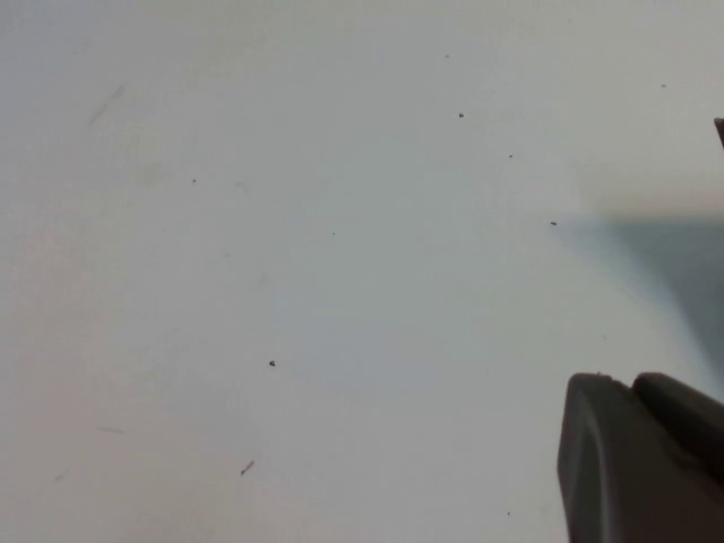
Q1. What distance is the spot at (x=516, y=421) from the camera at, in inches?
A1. 9.3

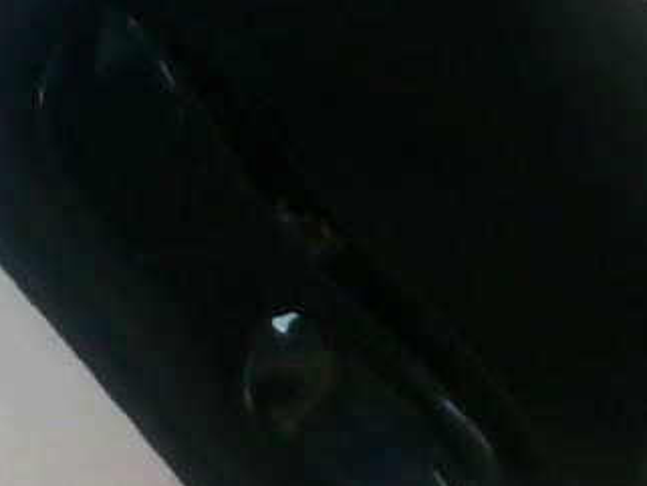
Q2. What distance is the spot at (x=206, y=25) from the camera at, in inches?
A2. 10.2

